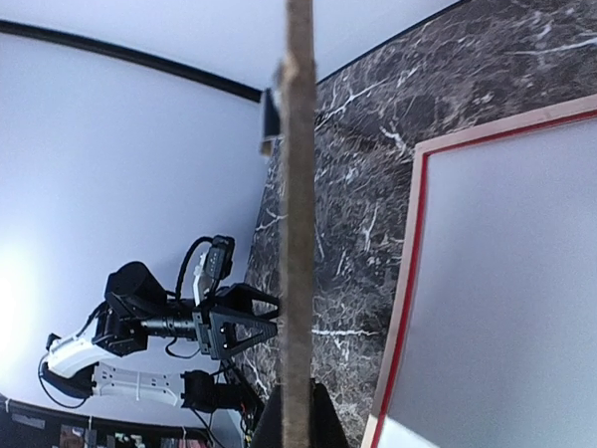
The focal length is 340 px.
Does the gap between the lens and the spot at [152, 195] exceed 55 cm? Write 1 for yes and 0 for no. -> 1
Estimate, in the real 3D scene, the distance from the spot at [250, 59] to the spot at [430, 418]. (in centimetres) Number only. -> 79.0
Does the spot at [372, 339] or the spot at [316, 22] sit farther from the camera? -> spot at [316, 22]
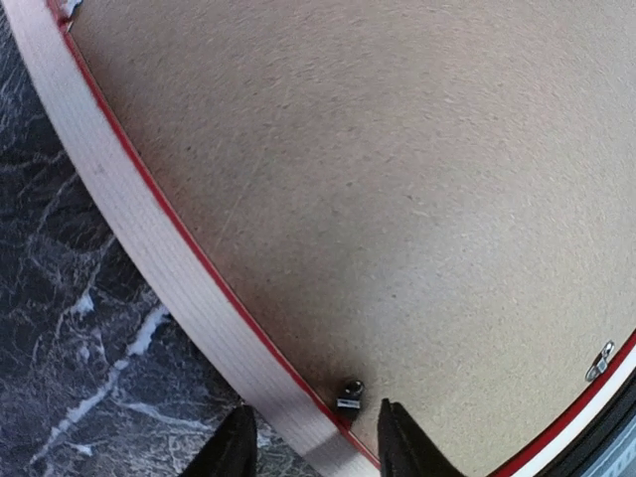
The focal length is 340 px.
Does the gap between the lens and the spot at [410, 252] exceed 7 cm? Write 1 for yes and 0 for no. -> 1
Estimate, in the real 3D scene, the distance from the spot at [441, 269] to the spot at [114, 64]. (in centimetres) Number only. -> 12.3
